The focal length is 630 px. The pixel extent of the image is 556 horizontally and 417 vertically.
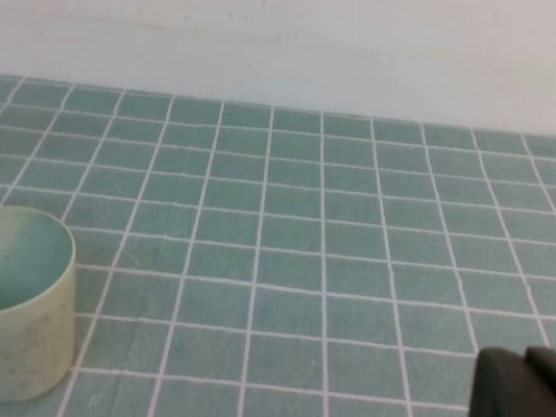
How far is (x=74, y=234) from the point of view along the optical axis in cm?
46.9

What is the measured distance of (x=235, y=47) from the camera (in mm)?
615

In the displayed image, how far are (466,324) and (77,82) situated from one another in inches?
17.27

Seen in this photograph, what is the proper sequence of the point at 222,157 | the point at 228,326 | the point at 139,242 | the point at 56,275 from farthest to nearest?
the point at 222,157, the point at 139,242, the point at 228,326, the point at 56,275

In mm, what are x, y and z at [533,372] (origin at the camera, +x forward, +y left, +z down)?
(101, -40, 26)

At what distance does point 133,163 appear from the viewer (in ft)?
1.79

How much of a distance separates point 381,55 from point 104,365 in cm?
39.2

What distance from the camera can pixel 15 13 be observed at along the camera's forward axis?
603mm

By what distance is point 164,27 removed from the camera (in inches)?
23.86

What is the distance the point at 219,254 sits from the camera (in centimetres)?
47.3

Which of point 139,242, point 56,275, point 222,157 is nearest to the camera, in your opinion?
point 56,275

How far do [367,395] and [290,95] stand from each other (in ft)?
1.13

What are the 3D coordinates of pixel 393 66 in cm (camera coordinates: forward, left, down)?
(62.0, -11.2, -13.9)

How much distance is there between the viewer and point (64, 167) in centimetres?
53.0

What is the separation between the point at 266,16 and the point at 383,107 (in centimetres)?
15.1

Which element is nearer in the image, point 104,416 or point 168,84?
point 104,416

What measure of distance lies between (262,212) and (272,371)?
0.16 metres

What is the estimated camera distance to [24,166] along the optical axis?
524 mm

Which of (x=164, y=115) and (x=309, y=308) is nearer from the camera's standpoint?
(x=309, y=308)

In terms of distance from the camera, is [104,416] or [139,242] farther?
[139,242]

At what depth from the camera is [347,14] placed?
0.59 meters

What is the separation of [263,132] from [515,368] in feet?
1.69

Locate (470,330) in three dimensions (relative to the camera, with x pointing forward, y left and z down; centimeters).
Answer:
(44.6, -13.5, 8.6)
